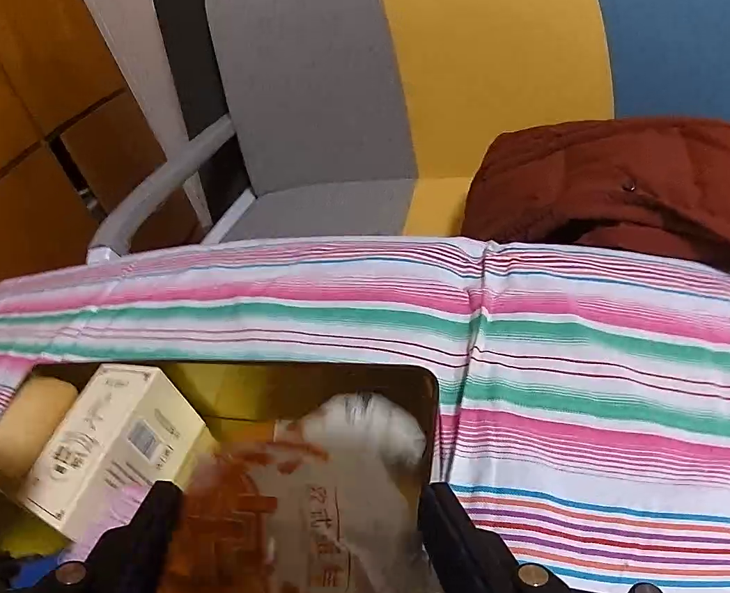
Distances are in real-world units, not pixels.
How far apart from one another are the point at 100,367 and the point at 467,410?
0.199 m

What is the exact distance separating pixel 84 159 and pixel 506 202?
1.099 metres

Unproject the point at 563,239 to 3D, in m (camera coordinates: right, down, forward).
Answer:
(0.155, -0.049, 0.309)

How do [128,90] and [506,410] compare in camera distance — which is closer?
[506,410]

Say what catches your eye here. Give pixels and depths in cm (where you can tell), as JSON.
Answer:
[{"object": "box", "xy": [119, 449], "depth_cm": 16.1}, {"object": "rust-red jacket", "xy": [647, 185]}]

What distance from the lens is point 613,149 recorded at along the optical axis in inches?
12.62

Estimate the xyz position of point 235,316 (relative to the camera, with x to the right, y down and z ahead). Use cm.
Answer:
(-9.1, 1.3, 29.2)

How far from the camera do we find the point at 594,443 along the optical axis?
0.563ft

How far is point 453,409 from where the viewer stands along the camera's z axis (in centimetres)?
20.3

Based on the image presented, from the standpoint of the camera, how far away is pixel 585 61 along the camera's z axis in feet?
1.893

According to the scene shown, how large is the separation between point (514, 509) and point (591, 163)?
30.6 cm

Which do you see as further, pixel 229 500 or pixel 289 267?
pixel 289 267

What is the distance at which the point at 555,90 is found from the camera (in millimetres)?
624

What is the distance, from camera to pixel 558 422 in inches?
7.24

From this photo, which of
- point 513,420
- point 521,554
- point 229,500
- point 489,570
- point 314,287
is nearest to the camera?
point 489,570

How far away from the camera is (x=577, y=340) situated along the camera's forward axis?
217mm

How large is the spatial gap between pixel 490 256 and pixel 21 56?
121.4 centimetres

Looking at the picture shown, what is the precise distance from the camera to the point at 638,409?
0.586 feet
